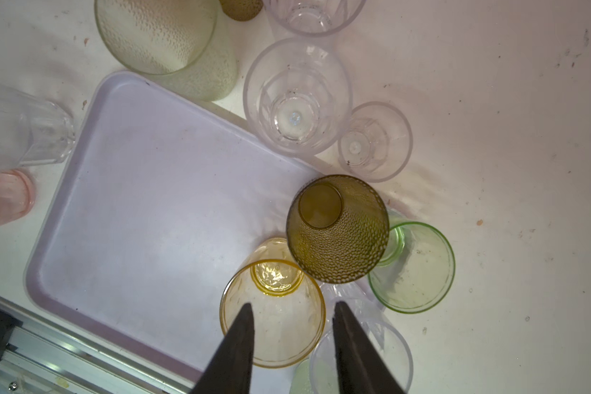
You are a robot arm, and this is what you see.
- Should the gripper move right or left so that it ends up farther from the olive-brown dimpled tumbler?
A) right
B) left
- B) left
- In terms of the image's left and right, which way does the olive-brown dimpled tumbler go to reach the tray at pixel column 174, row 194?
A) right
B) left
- B) left
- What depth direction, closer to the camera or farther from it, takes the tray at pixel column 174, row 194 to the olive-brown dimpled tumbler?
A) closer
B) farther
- A) closer
